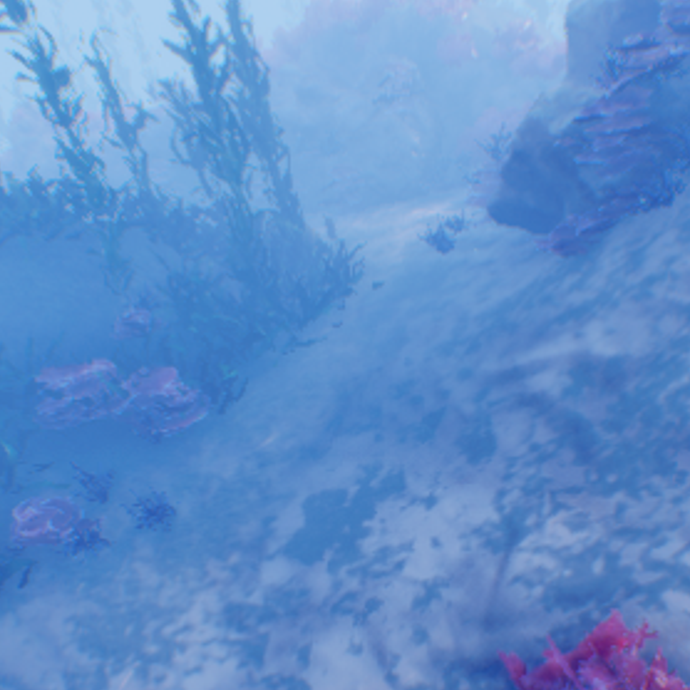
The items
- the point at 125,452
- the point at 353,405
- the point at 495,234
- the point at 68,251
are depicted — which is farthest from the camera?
the point at 495,234

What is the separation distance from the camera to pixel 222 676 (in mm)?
7909

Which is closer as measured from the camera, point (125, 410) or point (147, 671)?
point (147, 671)

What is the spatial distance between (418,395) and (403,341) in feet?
5.05

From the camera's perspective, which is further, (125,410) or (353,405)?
(125,410)

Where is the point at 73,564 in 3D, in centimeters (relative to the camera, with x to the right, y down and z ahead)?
(-342, 282, 990)

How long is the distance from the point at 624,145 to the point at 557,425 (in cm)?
361

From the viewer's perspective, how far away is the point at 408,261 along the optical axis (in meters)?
14.8

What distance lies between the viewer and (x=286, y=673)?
24.9 feet

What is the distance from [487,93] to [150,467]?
14.0 meters

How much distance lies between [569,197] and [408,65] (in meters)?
12.1

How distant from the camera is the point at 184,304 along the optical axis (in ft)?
44.2

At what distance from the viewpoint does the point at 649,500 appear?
6.90 metres

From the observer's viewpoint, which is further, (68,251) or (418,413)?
(68,251)

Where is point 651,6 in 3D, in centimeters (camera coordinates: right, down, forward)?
(469, -500, 1279)

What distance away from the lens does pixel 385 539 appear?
8.46 m

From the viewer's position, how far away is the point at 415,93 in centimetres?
2135

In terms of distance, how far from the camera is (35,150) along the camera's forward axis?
2412 cm

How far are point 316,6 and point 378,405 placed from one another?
59.3 feet

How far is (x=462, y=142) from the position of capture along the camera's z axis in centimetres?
1990

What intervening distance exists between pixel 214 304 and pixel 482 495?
684 centimetres

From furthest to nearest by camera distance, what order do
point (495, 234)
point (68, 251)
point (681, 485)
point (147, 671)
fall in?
point (495, 234) → point (68, 251) → point (147, 671) → point (681, 485)

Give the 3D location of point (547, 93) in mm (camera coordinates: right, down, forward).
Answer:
(2834, -3377, 11556)
